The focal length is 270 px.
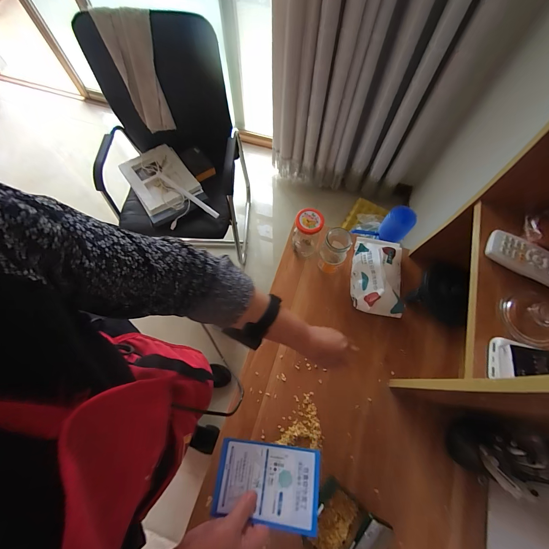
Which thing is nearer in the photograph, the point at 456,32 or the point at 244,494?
the point at 244,494

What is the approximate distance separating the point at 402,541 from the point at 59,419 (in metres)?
0.599

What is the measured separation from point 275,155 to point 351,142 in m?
0.469

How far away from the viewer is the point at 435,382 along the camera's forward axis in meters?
0.414

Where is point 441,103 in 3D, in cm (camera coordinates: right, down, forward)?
(69.3, -70.7, 113.1)

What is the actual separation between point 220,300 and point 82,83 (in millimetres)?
2345

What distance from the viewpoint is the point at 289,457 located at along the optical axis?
387mm

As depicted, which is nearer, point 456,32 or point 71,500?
point 71,500

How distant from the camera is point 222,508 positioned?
358 mm

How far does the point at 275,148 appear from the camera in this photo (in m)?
1.645

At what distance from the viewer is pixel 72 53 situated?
1668mm

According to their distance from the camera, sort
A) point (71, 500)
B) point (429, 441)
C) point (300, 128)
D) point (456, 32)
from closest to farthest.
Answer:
1. point (71, 500)
2. point (429, 441)
3. point (456, 32)
4. point (300, 128)

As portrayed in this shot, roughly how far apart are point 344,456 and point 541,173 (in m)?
0.573

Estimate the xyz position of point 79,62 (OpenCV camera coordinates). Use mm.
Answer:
(-1225, -1332, 1715)

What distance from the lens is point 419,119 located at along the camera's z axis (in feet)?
3.951

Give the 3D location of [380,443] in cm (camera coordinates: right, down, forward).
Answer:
(20.4, 32.6, 52.6)

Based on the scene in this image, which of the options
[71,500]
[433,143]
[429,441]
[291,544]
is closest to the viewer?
[71,500]

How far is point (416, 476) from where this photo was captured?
50.4 centimetres

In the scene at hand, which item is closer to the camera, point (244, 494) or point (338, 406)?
point (244, 494)

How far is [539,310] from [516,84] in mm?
1125

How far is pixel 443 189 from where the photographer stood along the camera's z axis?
1457 millimetres

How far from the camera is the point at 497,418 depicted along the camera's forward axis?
470 mm

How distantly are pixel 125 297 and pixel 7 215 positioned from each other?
0.421ft
